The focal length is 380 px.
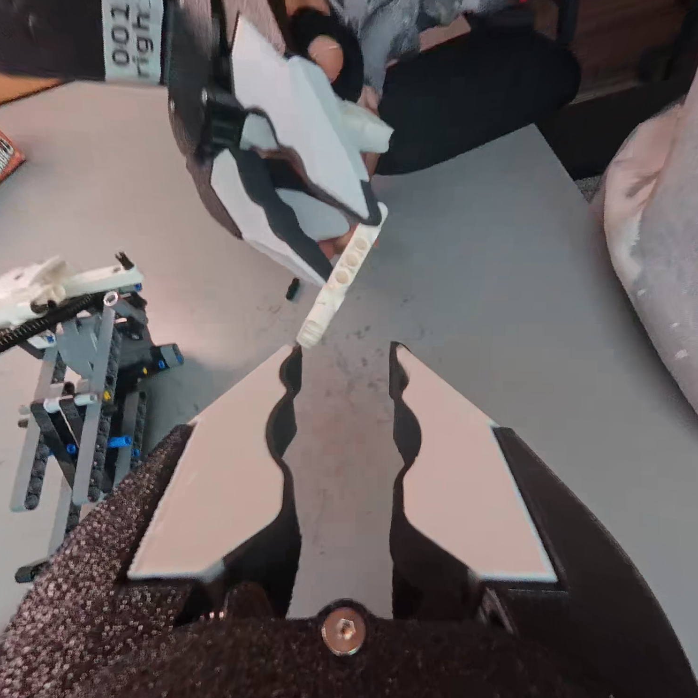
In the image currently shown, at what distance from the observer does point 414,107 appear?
0.310 metres

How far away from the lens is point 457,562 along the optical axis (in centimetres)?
6.1

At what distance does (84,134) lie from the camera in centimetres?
46.2

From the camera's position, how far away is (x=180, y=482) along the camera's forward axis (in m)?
0.076

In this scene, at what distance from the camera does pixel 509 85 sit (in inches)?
11.83

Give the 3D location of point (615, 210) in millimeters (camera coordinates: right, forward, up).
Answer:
(143, 212, 72)

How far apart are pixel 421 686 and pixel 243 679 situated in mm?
22

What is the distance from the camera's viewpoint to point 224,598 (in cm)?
6.0

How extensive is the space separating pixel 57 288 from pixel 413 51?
0.341m

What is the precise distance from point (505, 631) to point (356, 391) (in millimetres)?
158

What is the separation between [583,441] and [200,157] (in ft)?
0.781

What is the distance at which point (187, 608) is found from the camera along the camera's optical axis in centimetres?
5.4

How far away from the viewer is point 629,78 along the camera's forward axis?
4.845 ft

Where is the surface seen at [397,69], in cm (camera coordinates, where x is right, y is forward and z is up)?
(4.0, 34.8, 23.1)

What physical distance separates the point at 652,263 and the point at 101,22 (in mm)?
269

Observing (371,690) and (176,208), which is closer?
(371,690)

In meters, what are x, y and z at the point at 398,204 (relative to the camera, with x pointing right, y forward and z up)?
(0.035, 0.286, 0.101)

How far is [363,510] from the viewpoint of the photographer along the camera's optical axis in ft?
0.563

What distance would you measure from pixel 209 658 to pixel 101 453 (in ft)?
0.540
